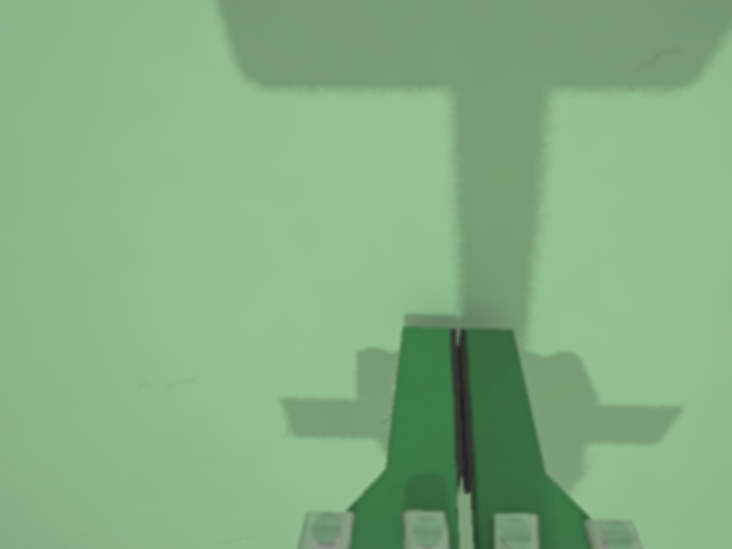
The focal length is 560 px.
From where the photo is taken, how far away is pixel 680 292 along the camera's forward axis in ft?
0.354

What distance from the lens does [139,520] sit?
0.227m

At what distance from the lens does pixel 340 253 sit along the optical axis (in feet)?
0.347

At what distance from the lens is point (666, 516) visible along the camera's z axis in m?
0.200

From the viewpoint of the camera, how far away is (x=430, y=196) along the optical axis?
0.094 metres

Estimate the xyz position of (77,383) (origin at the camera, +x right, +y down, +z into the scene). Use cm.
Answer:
(-7.3, 2.7, 14.9)

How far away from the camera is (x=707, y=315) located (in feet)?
0.370

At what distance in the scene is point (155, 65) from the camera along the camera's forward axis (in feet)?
0.261

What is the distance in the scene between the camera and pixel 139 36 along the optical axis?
0.251 ft

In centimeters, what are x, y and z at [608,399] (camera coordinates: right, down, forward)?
(6.3, 3.2, 14.0)

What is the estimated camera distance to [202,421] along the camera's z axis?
161mm

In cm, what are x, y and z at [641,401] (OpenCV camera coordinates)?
(7.1, 3.2, 14.0)
